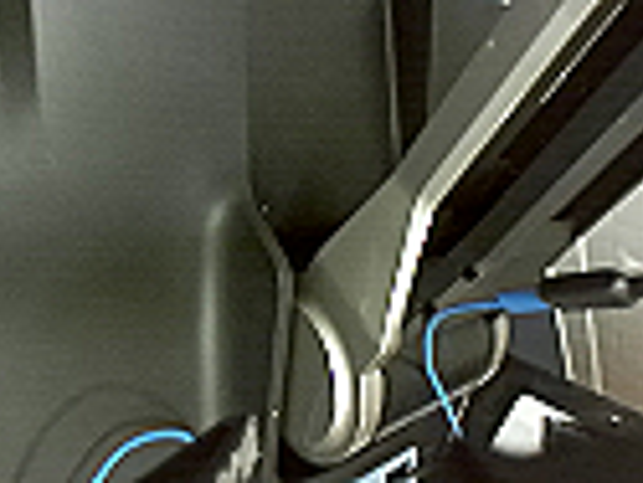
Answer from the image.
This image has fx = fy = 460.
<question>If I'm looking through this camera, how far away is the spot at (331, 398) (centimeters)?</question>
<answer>27.6 centimeters</answer>
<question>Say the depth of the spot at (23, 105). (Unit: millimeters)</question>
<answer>221 millimeters</answer>
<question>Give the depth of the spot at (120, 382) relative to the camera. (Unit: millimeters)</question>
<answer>266 millimeters</answer>
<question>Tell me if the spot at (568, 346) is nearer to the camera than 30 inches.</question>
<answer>no</answer>
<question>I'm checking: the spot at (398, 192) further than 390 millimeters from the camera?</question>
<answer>no</answer>
